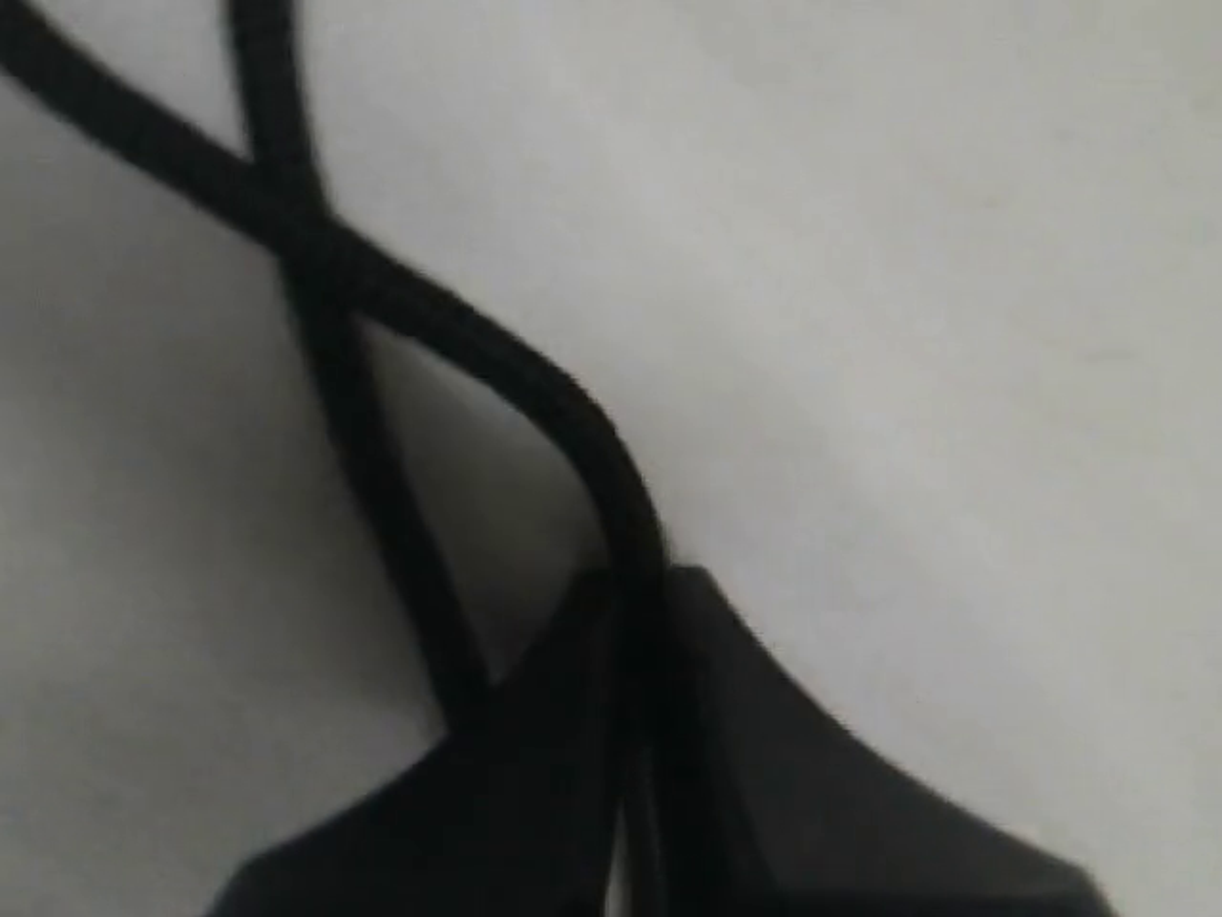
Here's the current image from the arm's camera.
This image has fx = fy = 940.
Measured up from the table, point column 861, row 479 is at 0.000m.
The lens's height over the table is 0.115m.
